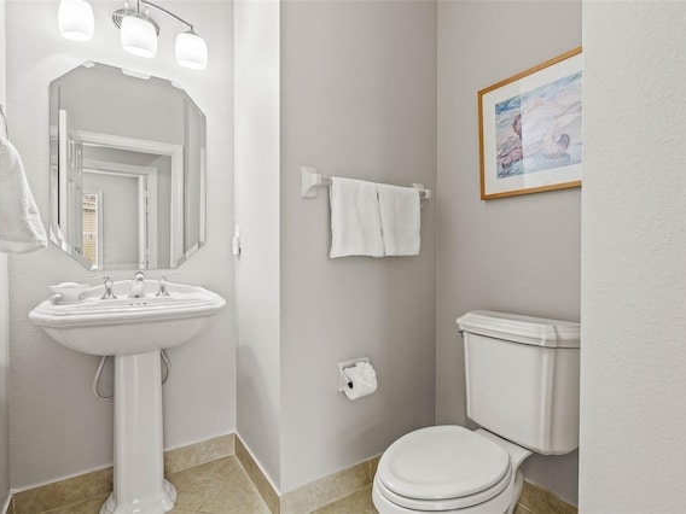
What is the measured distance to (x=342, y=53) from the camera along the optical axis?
1.56 m

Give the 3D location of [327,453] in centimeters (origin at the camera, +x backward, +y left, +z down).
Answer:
(-154, 6, 79)

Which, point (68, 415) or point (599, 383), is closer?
point (599, 383)

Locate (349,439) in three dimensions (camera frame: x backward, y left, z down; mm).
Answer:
(-1595, -29, 765)

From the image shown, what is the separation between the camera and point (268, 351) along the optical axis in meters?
1.54

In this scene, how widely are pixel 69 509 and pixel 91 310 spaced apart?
943mm

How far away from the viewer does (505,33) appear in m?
1.56

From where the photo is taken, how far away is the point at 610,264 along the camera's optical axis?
660 millimetres

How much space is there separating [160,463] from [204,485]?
0.86 ft

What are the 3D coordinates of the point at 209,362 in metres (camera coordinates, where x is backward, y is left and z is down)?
(-1.90, 0.66, 0.52)

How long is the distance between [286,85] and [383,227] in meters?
0.66

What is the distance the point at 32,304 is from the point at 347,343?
4.11 feet

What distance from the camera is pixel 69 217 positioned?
1611 millimetres

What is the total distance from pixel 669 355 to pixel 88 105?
2.05 m

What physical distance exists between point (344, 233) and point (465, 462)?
88cm

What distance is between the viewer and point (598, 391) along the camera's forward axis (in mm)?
678

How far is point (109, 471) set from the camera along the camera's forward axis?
66.3 inches

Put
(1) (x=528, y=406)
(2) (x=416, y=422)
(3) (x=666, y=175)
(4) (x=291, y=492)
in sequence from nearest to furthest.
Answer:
(3) (x=666, y=175), (1) (x=528, y=406), (4) (x=291, y=492), (2) (x=416, y=422)

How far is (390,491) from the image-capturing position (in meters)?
1.07

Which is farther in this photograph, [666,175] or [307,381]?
[307,381]

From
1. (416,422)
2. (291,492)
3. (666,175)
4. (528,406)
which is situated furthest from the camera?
(416,422)

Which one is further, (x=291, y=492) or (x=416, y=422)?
(x=416, y=422)

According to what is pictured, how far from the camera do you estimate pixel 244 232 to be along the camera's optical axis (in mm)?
1800
